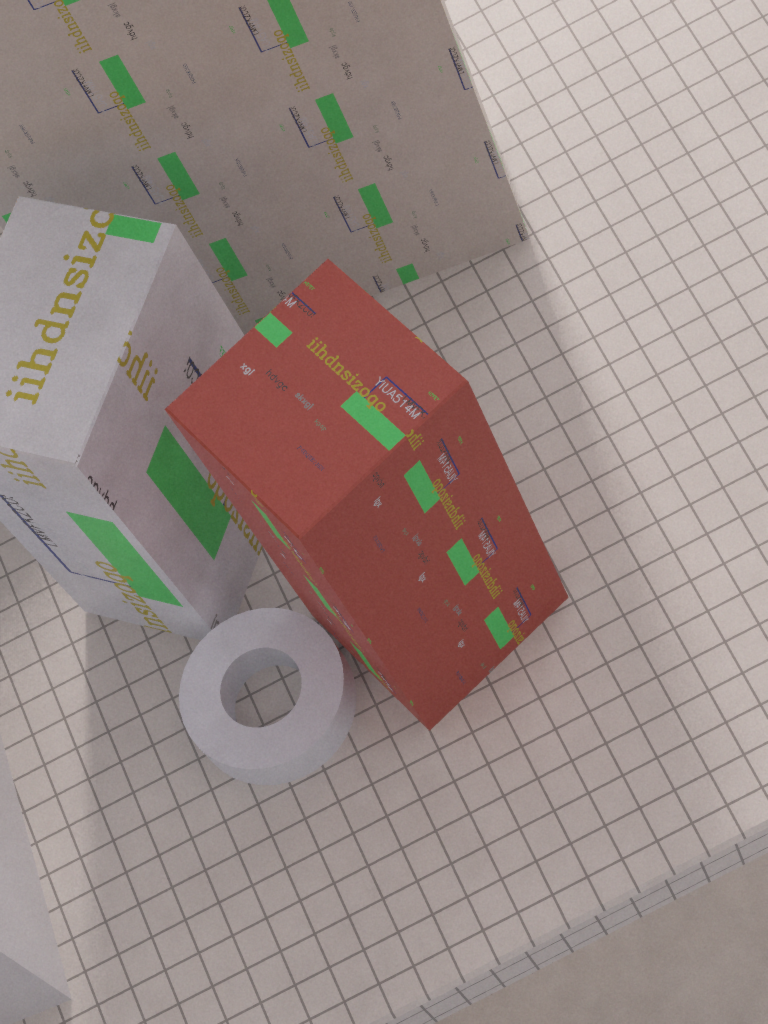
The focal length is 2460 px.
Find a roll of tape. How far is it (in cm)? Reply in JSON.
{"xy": [236, 664], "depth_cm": 93.3}
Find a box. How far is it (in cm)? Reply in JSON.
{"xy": [374, 490], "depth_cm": 77.4}
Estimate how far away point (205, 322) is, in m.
0.879
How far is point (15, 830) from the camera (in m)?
0.928
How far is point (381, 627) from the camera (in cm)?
83.8
